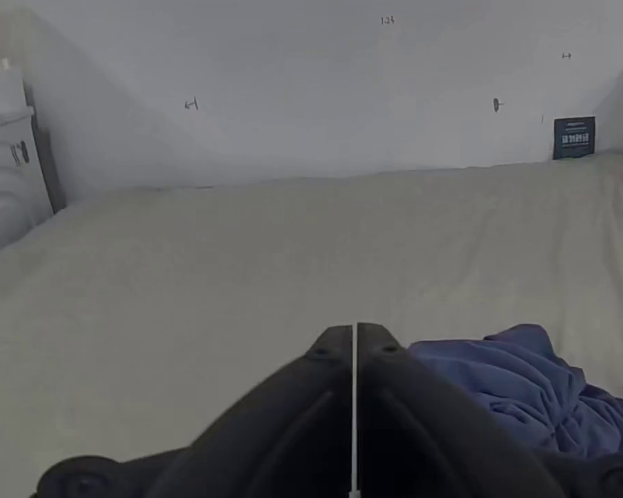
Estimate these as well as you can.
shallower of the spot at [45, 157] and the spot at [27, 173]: The spot at [27, 173]
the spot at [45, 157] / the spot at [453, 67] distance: 1506 millimeters
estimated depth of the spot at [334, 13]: 996 millimeters
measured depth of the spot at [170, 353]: 522 millimeters
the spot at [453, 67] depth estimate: 1039 millimeters
